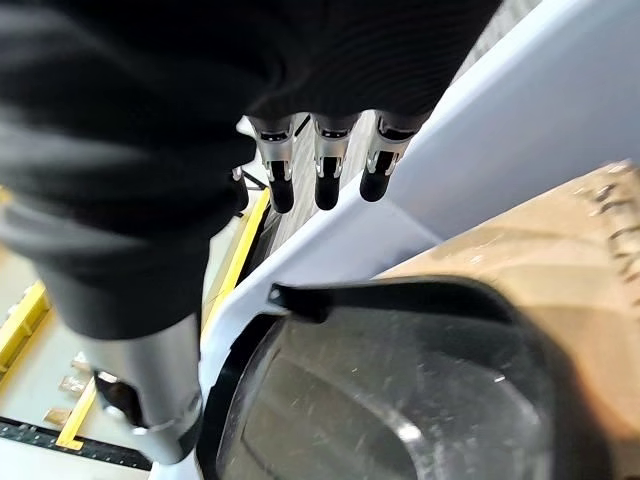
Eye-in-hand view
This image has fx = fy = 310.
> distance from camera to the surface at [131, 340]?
6.5 cm.
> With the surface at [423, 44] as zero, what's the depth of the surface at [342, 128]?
5.9 cm.
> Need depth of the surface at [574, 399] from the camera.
9.7 cm.
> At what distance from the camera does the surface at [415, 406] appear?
12.7 cm.
